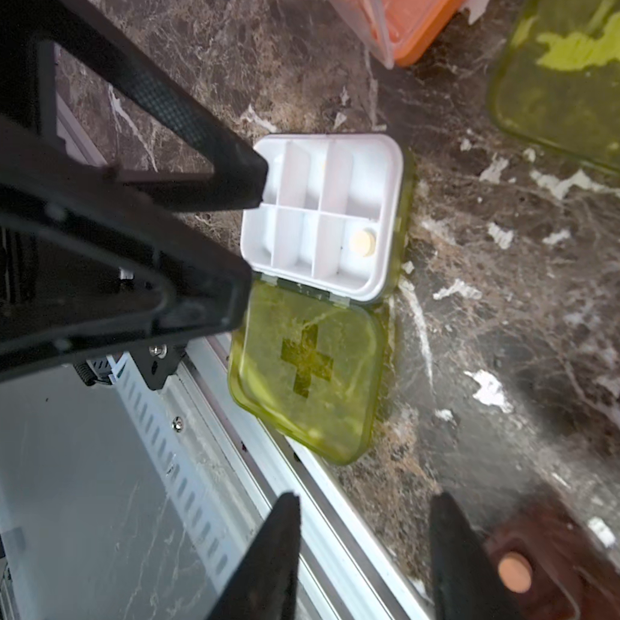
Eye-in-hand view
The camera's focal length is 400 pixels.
0.2 meters forward along the gripper axis — would that still leave it short of the white pillbox tray at pixel (x=331, y=195)?
Options: No | Yes
-> No
How far across, left or right, is the white pillbox tray at pixel (x=331, y=195) from the jaws?
-> left: 0.014 meters
